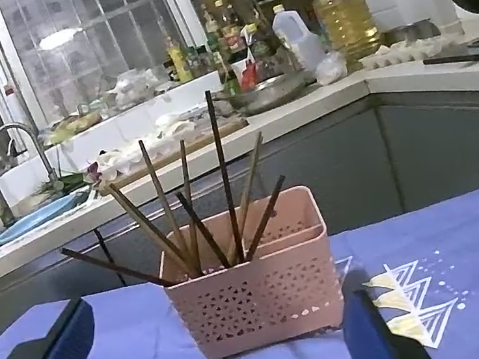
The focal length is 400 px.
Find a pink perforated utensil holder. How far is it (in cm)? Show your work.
Pixel: (281, 295)
Edge pixels: (169, 299), (330, 252)
Size in pixels = √((330 - 169)² + (299 - 252)²) = 168 px
Actual size ≈ 15.3 cm
Distance from the camera = focal length · actual size / size in pixels = 400 · 15.3 / 168 = 36.4 cm
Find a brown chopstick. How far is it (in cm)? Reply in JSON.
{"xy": [263, 219], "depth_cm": 39.3}
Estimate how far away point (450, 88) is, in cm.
67.8
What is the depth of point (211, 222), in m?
0.437
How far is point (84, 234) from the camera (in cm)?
84.1
